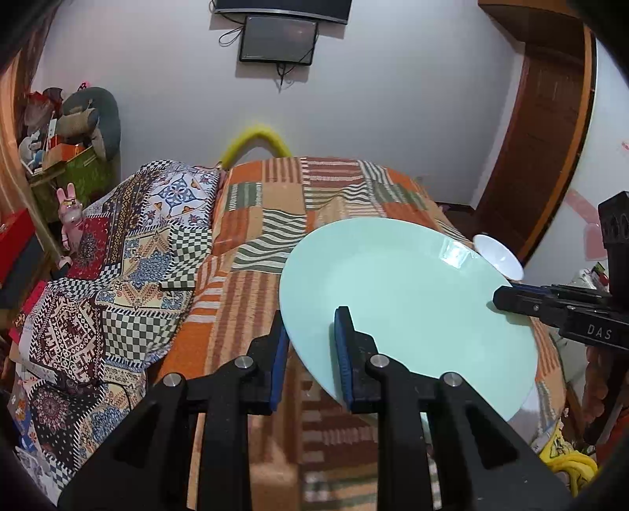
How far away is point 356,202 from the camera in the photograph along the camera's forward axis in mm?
628

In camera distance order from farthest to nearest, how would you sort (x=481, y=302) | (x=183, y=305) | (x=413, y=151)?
(x=413, y=151)
(x=183, y=305)
(x=481, y=302)

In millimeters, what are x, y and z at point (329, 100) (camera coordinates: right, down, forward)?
(80, -901, 1214)

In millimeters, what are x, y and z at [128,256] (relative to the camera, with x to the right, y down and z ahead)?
(-468, 7, 471)

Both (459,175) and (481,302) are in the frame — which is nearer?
(481,302)

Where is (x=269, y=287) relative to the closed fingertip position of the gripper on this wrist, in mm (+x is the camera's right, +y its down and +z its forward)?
(-70, 16, 226)

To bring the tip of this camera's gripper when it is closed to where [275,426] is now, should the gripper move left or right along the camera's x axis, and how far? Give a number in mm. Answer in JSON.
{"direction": "left", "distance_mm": 41}

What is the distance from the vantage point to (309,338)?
102 mm

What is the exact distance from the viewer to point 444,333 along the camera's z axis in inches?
5.33

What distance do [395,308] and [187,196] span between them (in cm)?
59.4

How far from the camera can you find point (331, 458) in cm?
17.9

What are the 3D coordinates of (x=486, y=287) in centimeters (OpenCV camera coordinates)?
(13.8, 2.7, 15.9)

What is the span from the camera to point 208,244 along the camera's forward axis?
48.9 cm

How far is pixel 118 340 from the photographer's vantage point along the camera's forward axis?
332mm

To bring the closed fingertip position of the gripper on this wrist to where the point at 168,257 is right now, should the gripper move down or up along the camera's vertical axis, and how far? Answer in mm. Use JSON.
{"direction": "up", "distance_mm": 28}

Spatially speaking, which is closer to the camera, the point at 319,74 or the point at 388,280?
the point at 388,280

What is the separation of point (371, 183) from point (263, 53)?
92.6cm

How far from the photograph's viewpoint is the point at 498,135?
1564 millimetres

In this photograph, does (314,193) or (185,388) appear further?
(314,193)

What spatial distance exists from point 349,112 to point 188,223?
121.1 cm

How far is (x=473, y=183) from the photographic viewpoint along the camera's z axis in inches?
75.98

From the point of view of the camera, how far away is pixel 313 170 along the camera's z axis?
0.723 metres

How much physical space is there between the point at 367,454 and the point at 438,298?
7.08 inches

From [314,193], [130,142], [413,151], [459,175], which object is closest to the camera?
[314,193]

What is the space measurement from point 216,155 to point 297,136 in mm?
497

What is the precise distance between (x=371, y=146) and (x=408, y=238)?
150.1cm

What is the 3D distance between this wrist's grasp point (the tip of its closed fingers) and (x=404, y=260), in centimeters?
8.9
